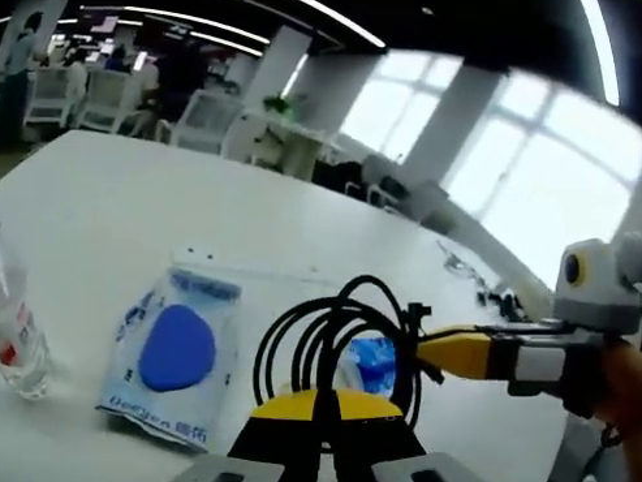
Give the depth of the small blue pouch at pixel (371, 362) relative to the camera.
~12.8 in
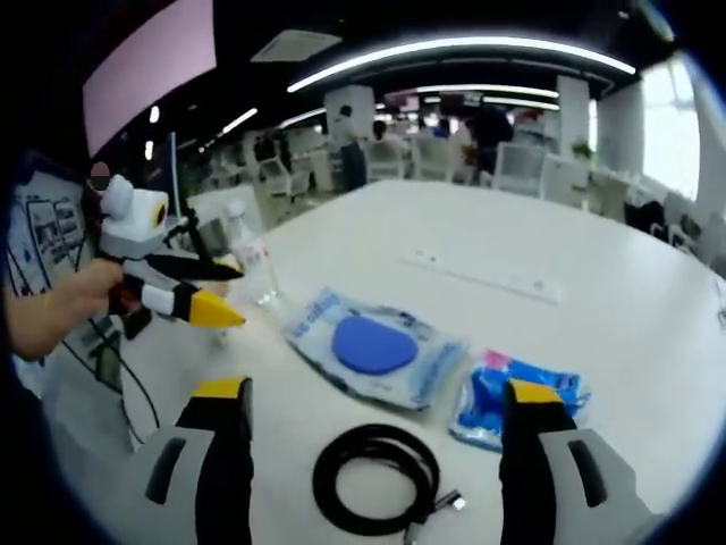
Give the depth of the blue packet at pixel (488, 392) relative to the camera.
~7.3 in
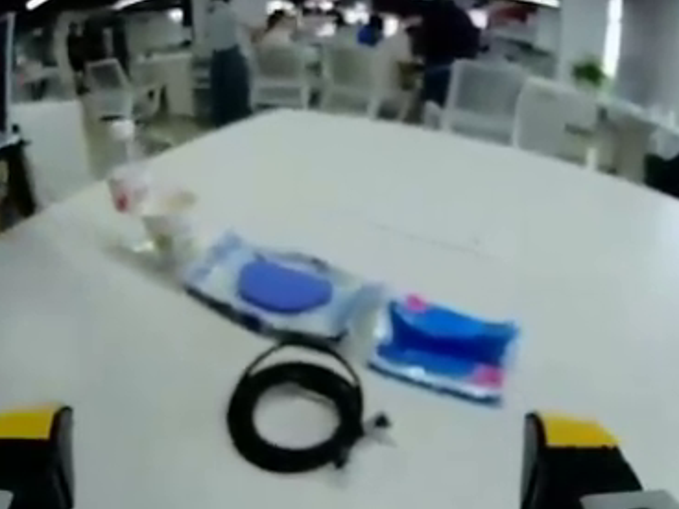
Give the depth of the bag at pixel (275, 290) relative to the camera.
~16.4 in
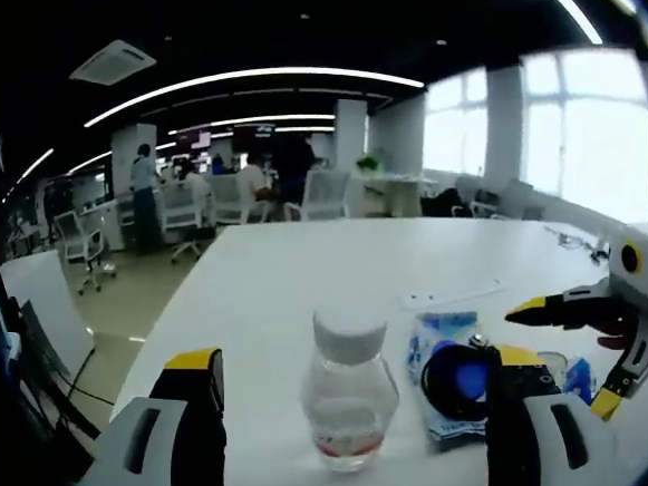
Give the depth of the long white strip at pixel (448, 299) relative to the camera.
~15.5 in
